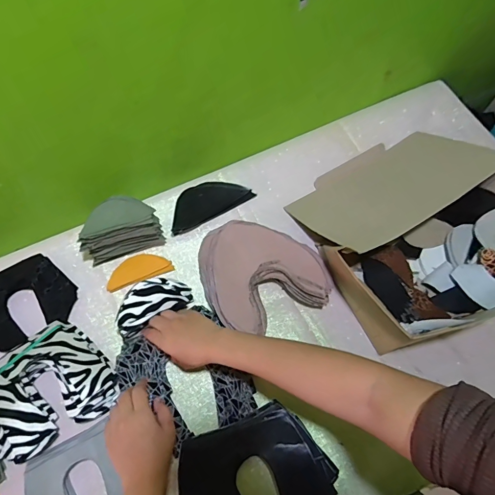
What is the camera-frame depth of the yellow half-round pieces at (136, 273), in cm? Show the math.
Opposite edges: (106, 287), (172, 264)
Actual size parallel to the image plane ≈ 12.0 cm
Size in the image = sqrt((172 - 106)^2 + (287 - 264)^2) = 70 px
Focal length ≈ 370 px
Distance from the camera = focal length * actual size / size in the image = 370 * 12.0 / 70 = 63.4 cm
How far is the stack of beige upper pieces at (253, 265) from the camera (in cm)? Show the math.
Opposite edges: (199, 278), (331, 278)
Actual size parallel to the image plane ≈ 21.6 cm
Size in the image = 331 - 199 = 132 px
Distance from the camera = focal length * actual size / size in the image = 370 * 21.6 / 132 = 60.5 cm
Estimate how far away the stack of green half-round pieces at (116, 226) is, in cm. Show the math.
Opposite edges: (78, 240), (156, 216)
Actual size parallel to the image plane ≈ 13.6 cm
Size in the image = sqrt((156 - 78)^2 + (240 - 216)^2) = 82 px
Distance from the camera = focal length * actual size / size in the image = 370 * 13.6 / 82 = 61.4 cm
